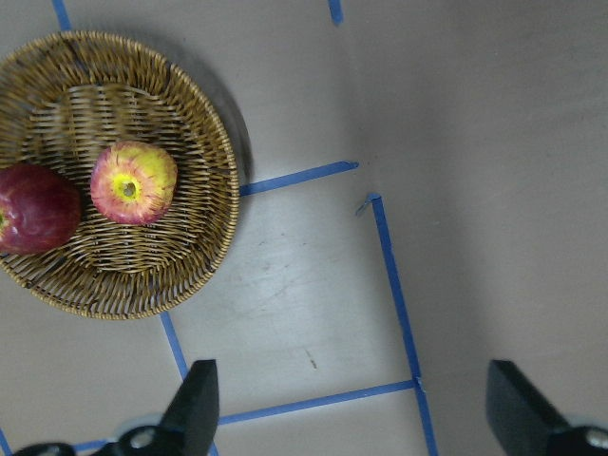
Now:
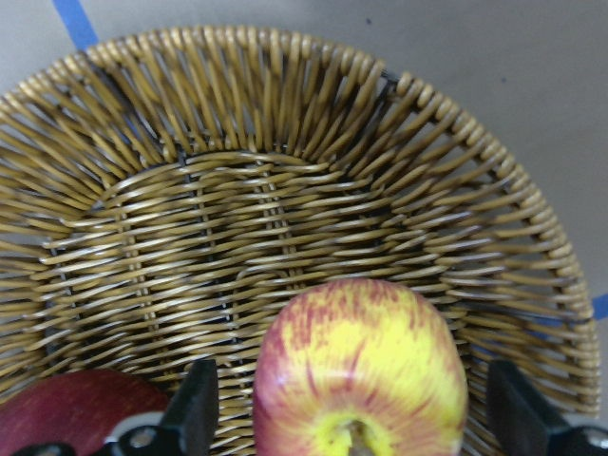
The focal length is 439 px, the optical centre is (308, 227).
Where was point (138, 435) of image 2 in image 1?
on the gripper
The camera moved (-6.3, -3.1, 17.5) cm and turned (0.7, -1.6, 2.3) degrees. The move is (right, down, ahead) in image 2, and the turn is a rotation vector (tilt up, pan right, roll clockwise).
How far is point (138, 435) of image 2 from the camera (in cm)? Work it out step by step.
Match in image 1: it moves with the camera, so can't triangulate
Depth by eye ≈ 10.2 cm
